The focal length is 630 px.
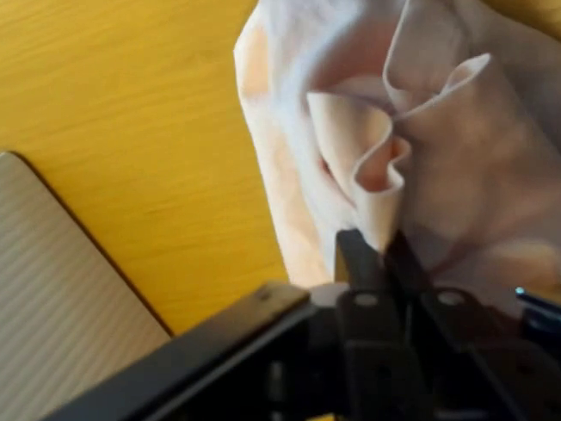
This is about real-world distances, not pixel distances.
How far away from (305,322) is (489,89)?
3.83 inches

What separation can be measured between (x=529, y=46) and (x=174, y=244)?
203 mm

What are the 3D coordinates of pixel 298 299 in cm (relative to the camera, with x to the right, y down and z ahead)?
(0.3, 1.8, 12.6)

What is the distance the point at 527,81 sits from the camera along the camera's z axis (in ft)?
0.73

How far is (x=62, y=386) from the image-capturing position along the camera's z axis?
0.29 metres

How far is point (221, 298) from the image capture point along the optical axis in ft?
1.15

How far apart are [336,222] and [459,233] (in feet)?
0.11

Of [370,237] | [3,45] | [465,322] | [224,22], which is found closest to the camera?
[465,322]

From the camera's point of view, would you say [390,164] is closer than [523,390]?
No

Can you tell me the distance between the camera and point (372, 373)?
0.318 ft

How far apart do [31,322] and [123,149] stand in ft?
0.32

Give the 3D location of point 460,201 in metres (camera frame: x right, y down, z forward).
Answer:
(0.051, -0.002, 0.181)

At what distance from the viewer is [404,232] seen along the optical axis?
177 mm

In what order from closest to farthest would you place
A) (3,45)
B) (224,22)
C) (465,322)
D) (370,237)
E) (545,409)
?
(545,409)
(465,322)
(370,237)
(224,22)
(3,45)

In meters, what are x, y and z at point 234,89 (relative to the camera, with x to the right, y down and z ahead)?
(-0.021, -0.056, 0.291)

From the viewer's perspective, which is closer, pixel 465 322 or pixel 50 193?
pixel 465 322

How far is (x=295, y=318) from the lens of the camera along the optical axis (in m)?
0.12

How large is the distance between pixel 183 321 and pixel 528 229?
0.23 metres

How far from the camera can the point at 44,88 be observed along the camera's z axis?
1.049ft

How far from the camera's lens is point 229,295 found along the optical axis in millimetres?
350

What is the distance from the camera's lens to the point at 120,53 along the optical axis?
0.980ft

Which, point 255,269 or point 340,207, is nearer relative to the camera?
point 340,207

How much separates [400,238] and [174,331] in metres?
0.24
